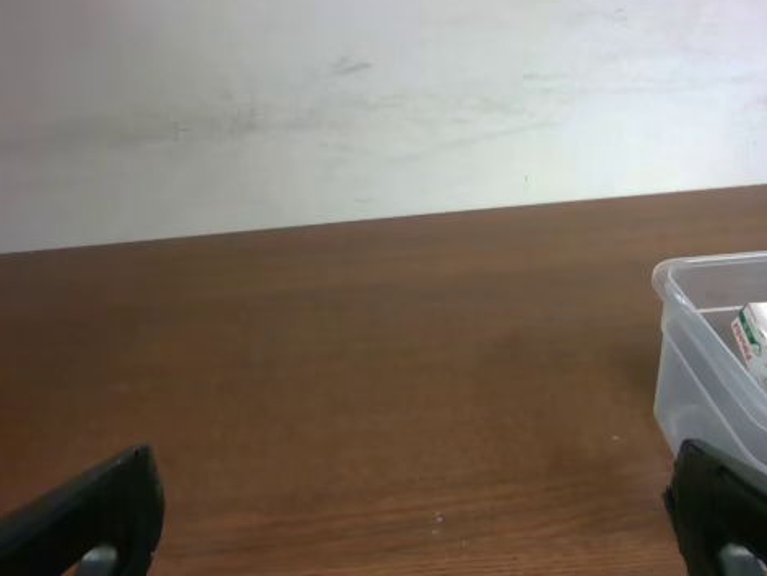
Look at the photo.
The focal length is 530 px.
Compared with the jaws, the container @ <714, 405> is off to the right.
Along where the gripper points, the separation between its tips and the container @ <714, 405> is 5in.
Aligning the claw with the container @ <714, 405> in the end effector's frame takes 5in to the right and 3in down.
